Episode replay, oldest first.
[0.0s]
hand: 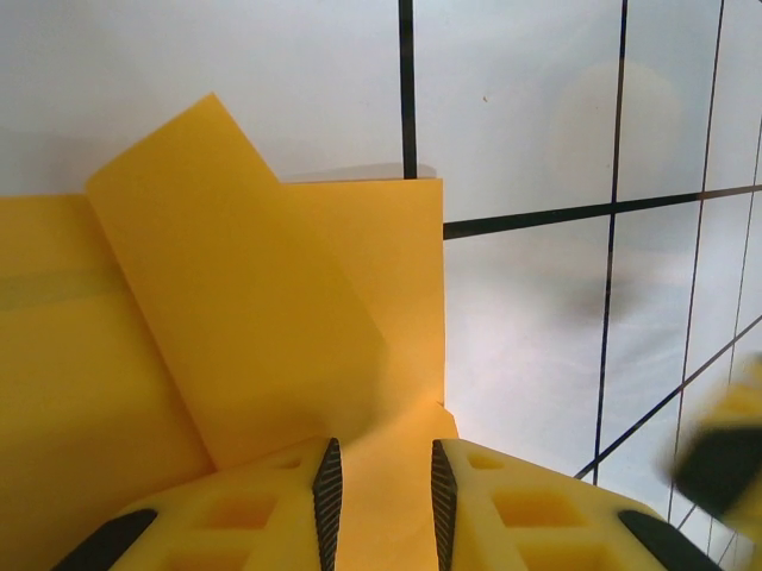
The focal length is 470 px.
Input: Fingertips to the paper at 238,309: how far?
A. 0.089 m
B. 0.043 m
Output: B
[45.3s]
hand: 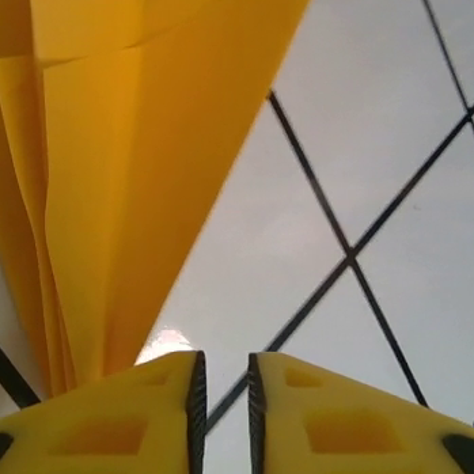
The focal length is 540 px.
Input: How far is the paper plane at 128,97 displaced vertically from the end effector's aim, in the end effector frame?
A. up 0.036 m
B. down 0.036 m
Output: A
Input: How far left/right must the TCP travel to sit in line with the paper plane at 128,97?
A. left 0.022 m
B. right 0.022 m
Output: A
